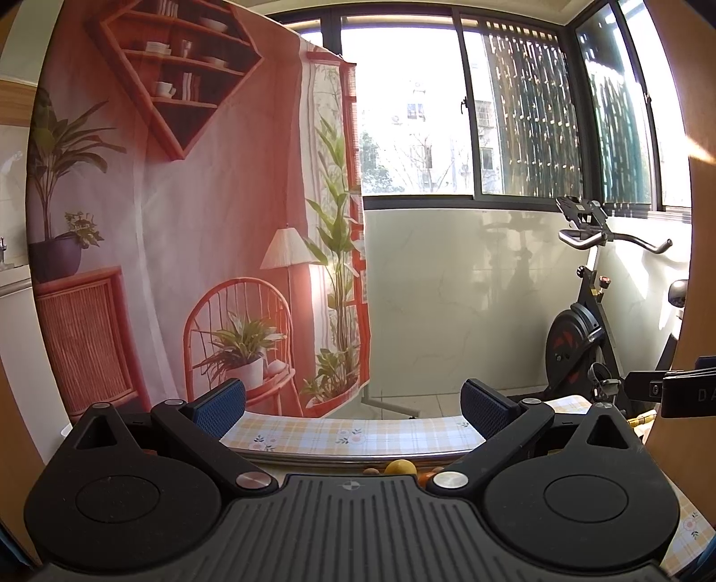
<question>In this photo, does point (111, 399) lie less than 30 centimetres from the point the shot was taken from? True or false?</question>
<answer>False.</answer>
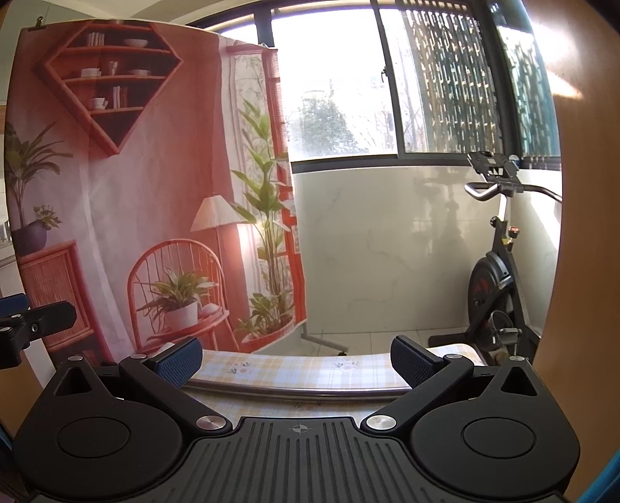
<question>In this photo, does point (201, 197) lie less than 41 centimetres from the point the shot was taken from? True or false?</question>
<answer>False.</answer>
